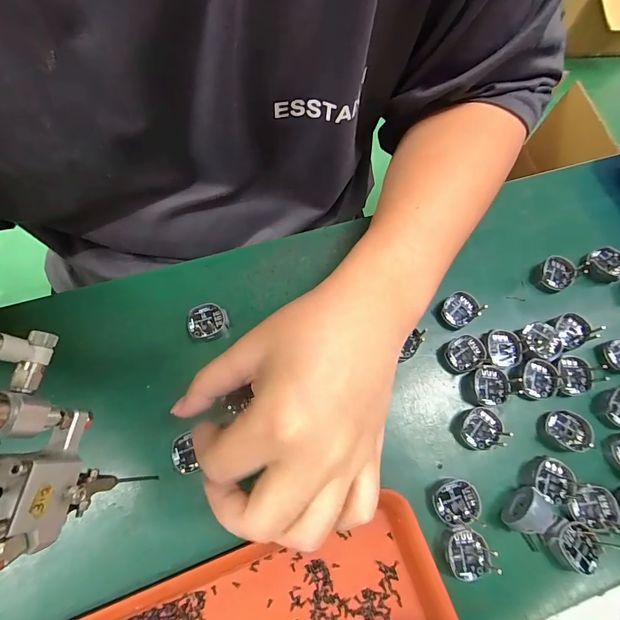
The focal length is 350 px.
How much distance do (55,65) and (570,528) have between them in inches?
15.11

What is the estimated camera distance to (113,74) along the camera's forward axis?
0.584ft

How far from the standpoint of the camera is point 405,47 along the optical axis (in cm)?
22.8

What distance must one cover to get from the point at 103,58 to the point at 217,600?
29.4 centimetres

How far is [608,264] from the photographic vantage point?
0.946 feet

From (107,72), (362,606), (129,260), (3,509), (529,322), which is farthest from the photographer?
(129,260)

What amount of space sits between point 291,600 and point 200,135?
288mm

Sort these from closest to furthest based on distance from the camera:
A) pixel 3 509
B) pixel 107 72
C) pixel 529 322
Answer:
pixel 3 509, pixel 107 72, pixel 529 322

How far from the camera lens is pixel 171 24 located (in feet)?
0.538

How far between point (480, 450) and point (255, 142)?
258mm

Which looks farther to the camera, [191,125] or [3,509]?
[191,125]

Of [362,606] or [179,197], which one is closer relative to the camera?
[362,606]

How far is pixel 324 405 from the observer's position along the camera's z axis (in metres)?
0.156

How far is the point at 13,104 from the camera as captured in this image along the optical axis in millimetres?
177

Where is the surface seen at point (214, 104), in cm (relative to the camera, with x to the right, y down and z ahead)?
(-5.6, -12.1, 20.8)

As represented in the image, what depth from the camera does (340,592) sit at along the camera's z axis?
208 millimetres

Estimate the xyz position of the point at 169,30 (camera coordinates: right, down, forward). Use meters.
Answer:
(-0.066, -0.131, 0.166)

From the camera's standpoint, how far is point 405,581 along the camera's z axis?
0.694ft

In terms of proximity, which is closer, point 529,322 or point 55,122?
point 55,122

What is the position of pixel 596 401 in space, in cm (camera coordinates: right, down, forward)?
(20.7, 6.6, 25.6)

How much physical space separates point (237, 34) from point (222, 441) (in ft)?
0.652

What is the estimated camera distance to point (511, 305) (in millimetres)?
281

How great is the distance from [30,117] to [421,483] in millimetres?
314
